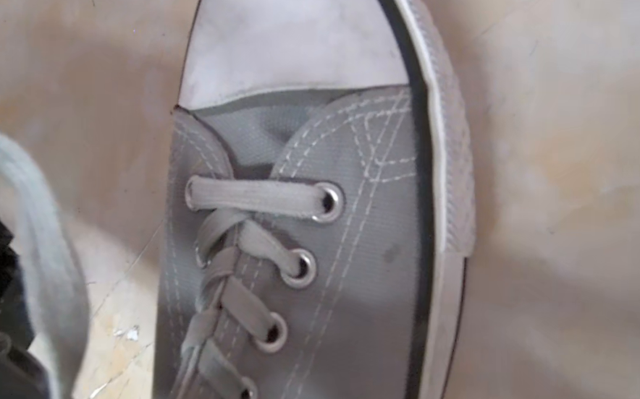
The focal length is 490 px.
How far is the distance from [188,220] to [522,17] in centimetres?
10.4

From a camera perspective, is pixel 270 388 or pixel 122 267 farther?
pixel 122 267

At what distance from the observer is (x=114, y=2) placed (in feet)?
0.73

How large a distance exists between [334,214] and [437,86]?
0.121 ft

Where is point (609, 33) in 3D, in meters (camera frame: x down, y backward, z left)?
(-0.038, -0.135, -0.071)

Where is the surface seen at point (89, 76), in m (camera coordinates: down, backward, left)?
(-0.054, -0.224, 0.110)

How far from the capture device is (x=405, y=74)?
4.73 inches

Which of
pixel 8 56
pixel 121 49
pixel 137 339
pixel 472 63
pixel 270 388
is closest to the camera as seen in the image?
pixel 270 388

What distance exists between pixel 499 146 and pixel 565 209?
22mm

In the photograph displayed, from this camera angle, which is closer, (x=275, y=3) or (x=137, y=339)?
(x=275, y=3)

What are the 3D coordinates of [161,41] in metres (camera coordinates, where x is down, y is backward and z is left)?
(-0.062, -0.206, 0.069)

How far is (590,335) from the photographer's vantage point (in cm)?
12.7

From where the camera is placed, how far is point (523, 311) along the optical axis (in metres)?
0.13

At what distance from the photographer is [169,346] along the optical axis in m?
0.13

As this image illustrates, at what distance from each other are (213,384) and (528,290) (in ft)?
0.28

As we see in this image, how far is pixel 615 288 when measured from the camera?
12.6cm

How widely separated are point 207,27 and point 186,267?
0.209 ft

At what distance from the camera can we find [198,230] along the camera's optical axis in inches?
5.08

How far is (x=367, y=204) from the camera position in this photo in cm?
11.8

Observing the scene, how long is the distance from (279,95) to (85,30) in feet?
0.51

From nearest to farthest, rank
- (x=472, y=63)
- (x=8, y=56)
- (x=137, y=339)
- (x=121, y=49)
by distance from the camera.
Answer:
(x=472, y=63) < (x=137, y=339) < (x=121, y=49) < (x=8, y=56)

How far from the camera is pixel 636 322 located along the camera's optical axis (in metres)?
0.12
